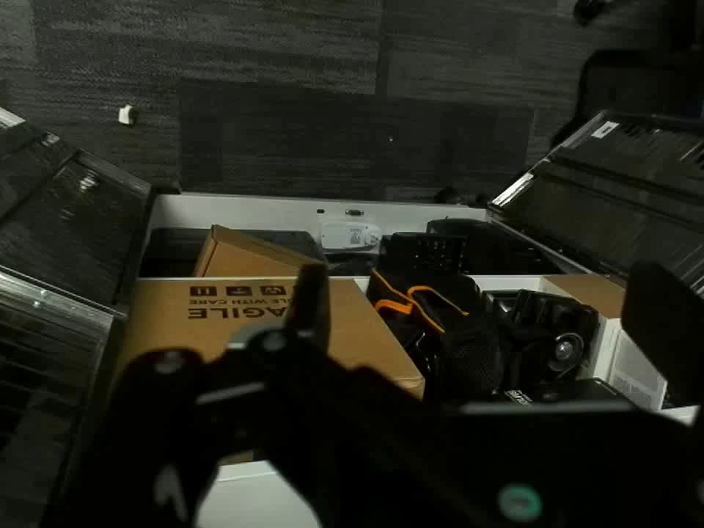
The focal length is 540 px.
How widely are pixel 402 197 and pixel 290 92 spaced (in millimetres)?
420

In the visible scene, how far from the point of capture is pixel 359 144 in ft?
4.75

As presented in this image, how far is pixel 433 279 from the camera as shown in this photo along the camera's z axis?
851 mm

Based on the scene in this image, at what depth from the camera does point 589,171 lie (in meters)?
1.40

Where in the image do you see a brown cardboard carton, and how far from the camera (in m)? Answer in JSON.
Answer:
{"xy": [203, 334], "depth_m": 0.646}

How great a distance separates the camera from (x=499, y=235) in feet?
4.32

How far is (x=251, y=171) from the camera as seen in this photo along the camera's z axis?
1.38 m

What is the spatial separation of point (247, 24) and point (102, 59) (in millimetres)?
324

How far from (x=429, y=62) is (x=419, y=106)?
0.382 feet

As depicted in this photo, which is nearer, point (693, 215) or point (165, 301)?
point (165, 301)

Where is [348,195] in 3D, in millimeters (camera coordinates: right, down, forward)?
(-8, -188, 1480)

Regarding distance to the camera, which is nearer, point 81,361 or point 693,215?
point 81,361

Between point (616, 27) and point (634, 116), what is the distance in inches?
12.46

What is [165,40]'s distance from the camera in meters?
1.24

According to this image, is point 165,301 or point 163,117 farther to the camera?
point 163,117

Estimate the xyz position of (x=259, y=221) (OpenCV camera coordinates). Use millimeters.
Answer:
(-209, -96, 1245)

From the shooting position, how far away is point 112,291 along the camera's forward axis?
2.112ft

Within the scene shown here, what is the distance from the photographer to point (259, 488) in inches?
18.32
